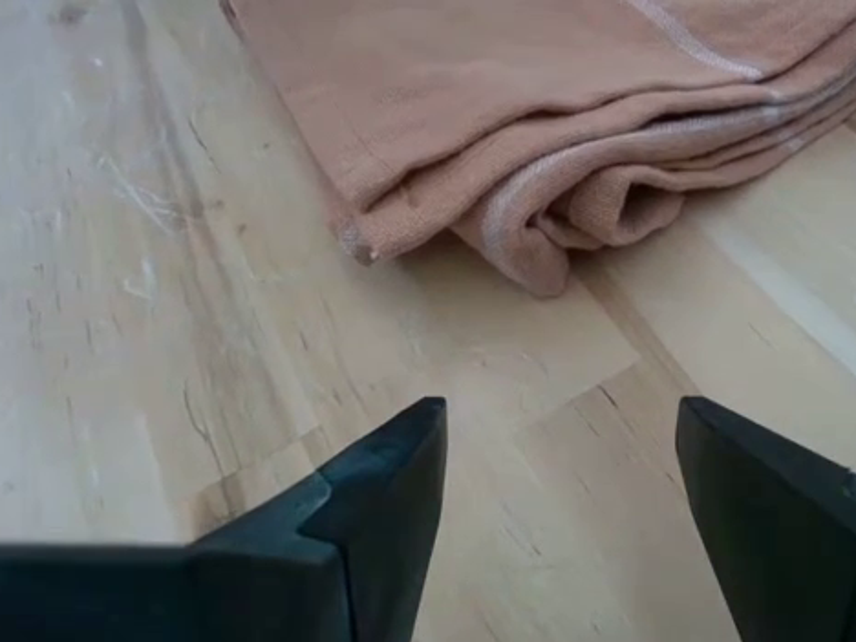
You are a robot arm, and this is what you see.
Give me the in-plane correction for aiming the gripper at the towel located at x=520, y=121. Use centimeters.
Left 0.9 centimeters, up 5.1 centimeters

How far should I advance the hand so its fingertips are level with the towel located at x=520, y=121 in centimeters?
10.1 centimeters

